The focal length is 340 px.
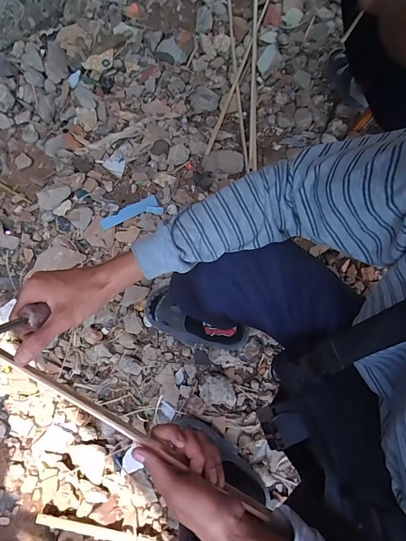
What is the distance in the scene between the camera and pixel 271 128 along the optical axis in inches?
49.80

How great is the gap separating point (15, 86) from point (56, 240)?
68.5 cm

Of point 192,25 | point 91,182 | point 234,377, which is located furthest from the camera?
point 192,25

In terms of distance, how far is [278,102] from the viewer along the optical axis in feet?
4.270

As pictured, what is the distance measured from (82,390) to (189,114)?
3.330 feet

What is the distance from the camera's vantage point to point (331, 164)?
14.81 inches

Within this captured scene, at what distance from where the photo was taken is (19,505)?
921mm

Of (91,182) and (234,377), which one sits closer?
(234,377)

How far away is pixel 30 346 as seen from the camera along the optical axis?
37.3 cm

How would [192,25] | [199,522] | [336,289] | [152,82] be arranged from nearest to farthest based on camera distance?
[199,522] < [336,289] < [152,82] < [192,25]

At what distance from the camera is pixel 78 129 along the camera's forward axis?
49.22 inches

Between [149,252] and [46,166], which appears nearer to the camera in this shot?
[149,252]

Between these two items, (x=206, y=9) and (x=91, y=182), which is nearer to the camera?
(x=91, y=182)

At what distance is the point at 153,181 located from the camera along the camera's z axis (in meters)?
1.192

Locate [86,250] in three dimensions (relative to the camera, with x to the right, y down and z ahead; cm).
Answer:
(-38.5, -6.6, 112.7)

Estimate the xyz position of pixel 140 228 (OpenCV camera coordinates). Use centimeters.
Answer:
(-20.6, -13.9, 113.1)

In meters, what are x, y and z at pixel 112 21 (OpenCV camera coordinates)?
(-0.378, -1.041, 1.434)

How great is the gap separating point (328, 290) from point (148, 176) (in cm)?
81.4

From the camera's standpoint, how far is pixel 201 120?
1.279 m

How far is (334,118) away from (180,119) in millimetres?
562

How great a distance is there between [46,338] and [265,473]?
780mm

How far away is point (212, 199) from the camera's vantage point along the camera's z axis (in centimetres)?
43.3

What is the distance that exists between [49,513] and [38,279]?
818mm
